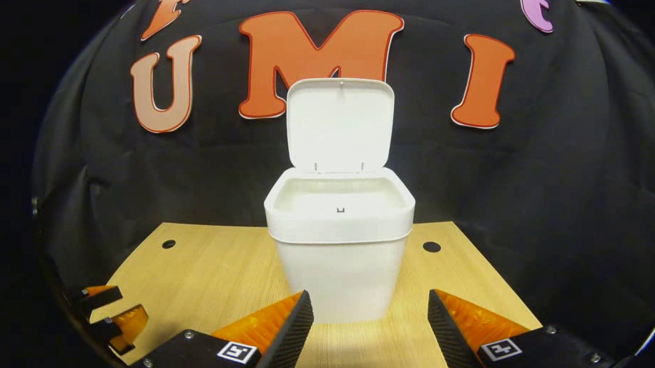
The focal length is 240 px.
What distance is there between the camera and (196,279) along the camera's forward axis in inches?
17.75

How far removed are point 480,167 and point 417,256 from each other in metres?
0.341

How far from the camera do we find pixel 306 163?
16.82 inches

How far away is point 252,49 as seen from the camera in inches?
15.40

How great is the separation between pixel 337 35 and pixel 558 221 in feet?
2.624

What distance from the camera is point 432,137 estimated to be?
0.513 meters

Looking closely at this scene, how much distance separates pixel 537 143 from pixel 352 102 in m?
0.570

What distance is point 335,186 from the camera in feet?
1.392

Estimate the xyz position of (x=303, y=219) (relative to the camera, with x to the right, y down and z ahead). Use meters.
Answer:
(-0.027, 0.043, 0.250)

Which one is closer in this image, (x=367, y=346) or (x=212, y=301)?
(x=367, y=346)

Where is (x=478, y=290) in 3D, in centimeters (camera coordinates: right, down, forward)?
(32.4, 26.6, 37.5)

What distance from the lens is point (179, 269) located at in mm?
481

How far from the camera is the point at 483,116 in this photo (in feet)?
1.523

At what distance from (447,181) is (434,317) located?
1.824 feet

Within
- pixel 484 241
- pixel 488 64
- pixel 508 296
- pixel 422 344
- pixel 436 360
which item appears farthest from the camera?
pixel 484 241

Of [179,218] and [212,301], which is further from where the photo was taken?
[179,218]

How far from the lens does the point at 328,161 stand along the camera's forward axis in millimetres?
424

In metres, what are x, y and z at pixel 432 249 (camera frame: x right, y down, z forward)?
(0.279, 0.198, 0.549)

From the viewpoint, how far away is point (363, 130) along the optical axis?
0.398 metres

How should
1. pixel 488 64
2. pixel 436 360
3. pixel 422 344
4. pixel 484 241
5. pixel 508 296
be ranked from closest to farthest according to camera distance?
pixel 436 360
pixel 422 344
pixel 508 296
pixel 488 64
pixel 484 241

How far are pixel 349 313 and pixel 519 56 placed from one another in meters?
0.784

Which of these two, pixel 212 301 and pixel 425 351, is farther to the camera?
pixel 212 301

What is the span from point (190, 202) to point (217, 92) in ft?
1.282
